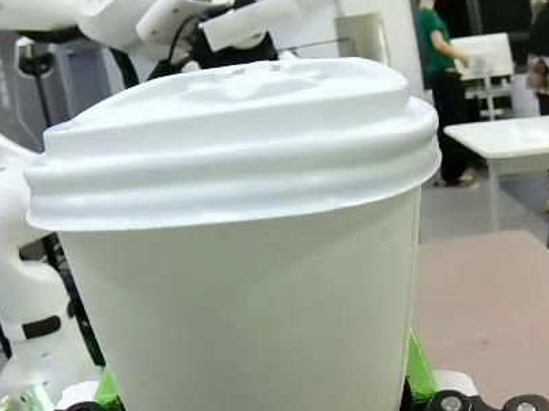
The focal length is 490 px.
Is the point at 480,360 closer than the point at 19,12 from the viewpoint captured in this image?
Yes

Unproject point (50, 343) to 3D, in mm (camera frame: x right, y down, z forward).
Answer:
(-318, 200, 639)

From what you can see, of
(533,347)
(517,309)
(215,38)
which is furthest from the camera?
(517,309)

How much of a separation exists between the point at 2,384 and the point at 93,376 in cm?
15.3

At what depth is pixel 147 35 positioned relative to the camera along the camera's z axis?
16.90 inches

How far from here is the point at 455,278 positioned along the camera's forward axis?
664 mm

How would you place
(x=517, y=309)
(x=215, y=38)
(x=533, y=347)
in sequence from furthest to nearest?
(x=517, y=309) → (x=533, y=347) → (x=215, y=38)

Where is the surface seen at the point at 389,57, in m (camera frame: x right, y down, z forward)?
(1.535, -1.947, 6.235)

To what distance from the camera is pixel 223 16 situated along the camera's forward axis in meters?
0.372

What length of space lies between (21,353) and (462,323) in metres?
0.610

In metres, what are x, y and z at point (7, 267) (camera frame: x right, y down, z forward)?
(-0.356, 0.084, 0.592)

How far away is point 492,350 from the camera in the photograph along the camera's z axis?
1.581 feet

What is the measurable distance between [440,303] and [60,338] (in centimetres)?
52.7

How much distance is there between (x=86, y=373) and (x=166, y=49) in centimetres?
51.7

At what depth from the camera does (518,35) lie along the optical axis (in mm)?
5772

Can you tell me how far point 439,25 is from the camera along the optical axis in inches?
153.65

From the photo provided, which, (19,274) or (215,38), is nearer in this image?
(215,38)

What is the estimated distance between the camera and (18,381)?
0.649m

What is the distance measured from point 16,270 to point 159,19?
402 mm

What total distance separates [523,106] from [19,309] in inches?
174.20

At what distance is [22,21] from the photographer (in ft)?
1.907

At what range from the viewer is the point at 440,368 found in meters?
0.475
